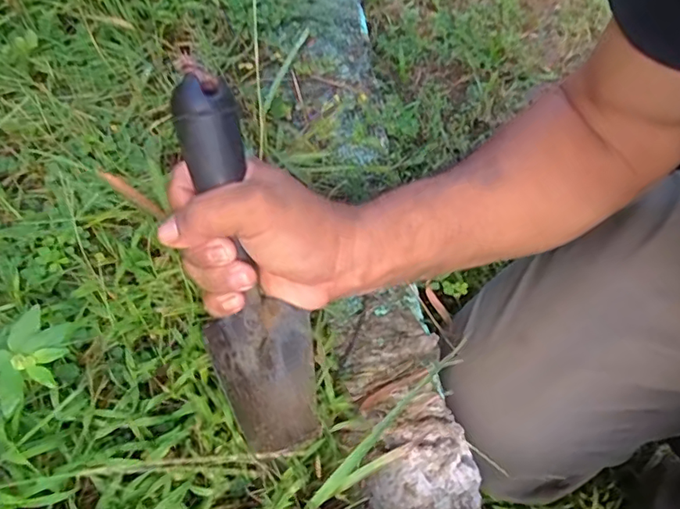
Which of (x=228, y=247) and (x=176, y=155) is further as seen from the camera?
(x=176, y=155)

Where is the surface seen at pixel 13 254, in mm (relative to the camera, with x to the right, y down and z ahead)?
(-230, 0, 374)

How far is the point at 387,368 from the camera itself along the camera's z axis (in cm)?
37.4

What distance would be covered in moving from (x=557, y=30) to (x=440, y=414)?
0.903m

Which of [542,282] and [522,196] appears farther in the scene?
[542,282]

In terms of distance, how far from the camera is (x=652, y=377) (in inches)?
14.42

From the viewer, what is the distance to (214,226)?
0.268 meters

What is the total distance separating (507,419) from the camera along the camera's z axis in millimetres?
375

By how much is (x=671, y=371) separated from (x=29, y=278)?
445 mm

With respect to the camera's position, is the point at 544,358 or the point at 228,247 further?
the point at 544,358

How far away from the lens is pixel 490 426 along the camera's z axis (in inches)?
14.79

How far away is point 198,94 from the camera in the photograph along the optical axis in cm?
27.1

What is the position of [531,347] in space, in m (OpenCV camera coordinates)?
(0.138, 0.067, 0.384)

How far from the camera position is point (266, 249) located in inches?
10.76

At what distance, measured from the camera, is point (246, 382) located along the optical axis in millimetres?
329

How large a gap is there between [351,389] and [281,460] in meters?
0.075

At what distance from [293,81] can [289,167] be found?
0.098m

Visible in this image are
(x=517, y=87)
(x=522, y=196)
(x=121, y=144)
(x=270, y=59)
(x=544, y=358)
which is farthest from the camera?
(x=517, y=87)

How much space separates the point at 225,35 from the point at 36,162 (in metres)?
0.194

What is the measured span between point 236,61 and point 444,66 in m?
0.482

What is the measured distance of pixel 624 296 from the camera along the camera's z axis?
37.6 centimetres

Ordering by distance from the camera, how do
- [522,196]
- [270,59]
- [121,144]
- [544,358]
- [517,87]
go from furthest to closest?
[517,87] > [270,59] > [121,144] > [544,358] > [522,196]

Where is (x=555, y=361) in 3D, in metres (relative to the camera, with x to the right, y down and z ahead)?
(0.152, 0.076, 0.376)
